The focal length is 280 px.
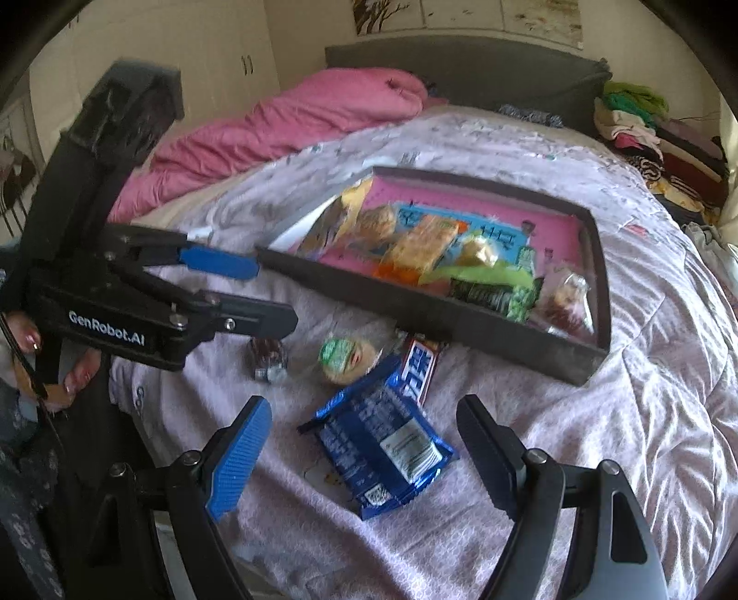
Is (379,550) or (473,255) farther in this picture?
(473,255)

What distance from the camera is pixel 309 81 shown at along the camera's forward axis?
0.595 meters

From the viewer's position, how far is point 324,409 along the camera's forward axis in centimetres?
14.8

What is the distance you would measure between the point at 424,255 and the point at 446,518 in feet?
0.584

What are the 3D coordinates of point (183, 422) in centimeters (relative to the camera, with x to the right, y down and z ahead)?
(-13.2, 7.2, 16.5)

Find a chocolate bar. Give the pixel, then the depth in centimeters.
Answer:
[419, 364], 16.9 centimeters

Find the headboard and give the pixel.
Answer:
[461, 64]

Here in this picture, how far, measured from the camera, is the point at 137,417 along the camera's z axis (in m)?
0.191

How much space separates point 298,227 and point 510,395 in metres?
0.259

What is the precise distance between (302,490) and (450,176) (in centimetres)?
36.4

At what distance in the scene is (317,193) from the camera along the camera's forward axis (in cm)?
36.1

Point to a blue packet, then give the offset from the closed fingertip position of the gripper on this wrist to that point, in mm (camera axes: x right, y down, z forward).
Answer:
[382,438], offset (7, 20, 2)

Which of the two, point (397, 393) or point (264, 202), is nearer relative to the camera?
point (397, 393)

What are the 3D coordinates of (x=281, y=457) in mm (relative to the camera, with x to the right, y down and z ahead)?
(-50, 78, 147)

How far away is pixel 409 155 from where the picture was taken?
0.442m

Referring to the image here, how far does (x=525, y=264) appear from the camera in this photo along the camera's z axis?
0.223m

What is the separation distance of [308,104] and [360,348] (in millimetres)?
769

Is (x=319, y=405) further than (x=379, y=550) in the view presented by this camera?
Yes

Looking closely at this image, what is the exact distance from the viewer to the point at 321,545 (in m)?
0.113

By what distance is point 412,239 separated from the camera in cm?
22.3
